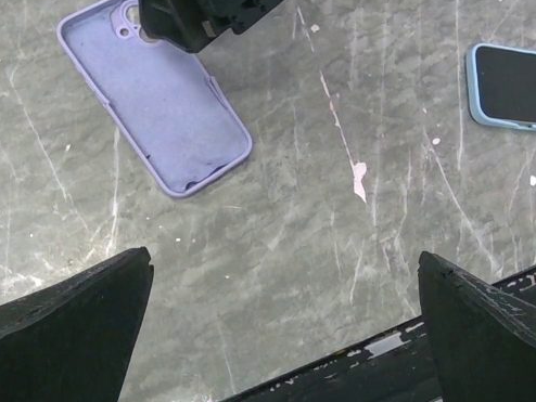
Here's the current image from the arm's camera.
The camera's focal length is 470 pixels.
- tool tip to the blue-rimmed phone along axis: 284 mm
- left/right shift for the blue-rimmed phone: 223 mm right
